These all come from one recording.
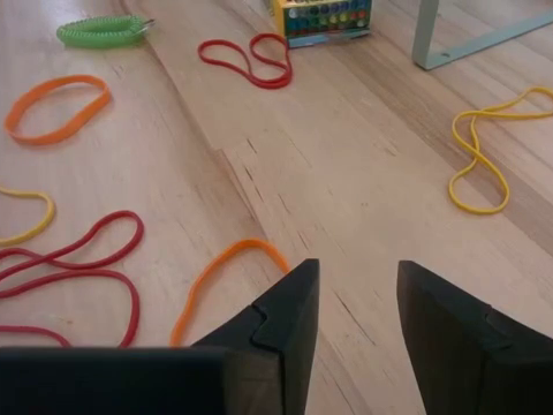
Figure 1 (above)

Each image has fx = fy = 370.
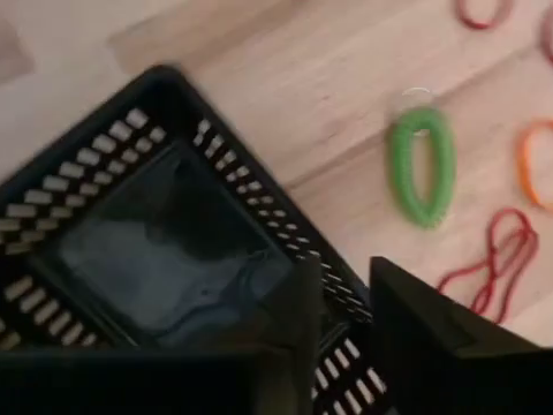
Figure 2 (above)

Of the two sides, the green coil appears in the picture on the right.
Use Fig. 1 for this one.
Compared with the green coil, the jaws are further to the right in the image.
